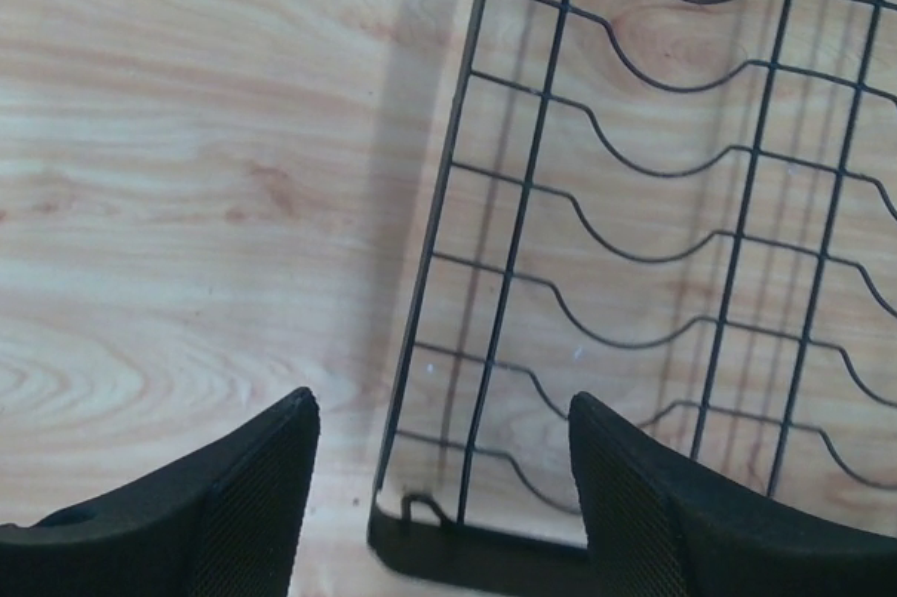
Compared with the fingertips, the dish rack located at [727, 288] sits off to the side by 12.2 cm to the right.
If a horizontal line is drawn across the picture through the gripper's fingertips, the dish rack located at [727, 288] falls above it.
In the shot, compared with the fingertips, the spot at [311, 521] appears lower.
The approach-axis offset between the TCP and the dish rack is 11.2 cm.
